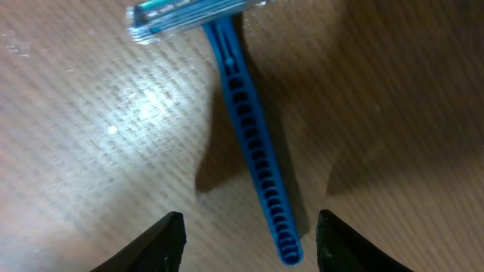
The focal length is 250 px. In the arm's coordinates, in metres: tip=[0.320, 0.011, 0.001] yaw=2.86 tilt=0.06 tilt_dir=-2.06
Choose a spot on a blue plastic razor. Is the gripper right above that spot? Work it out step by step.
Blue plastic razor: pixel (160, 18)
Where the gripper would land: (241, 199)
Offset right in the picture ≈ -0.025 m
Offset up in the picture ≈ 0.073 m
Picture right, in the arm's axes = (cos(yaw), sin(yaw)) = (cos(2.86), sin(2.86)) = (-0.961, 0.278)
Picture up, in the arm's axes = (-sin(yaw), cos(yaw)) = (-0.278, -0.961)
Move = offset right × picture right + offset up × picture up = -0.025 × (-0.961, 0.278) + 0.073 × (-0.278, -0.961) = (0.004, -0.077) m
Goal = tip + move = (0.320, 0.011) + (0.004, -0.077) = (0.324, -0.066) m
Distance to move = √(0.004² + (-0.077)²) = 0.077 m
Lined up (within 0.02 m)? 0.077 ≥ 0.02, so no
